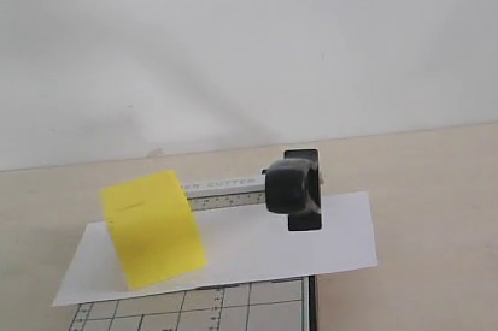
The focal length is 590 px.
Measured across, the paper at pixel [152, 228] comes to 61 mm.
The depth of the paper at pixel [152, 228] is 439 mm.
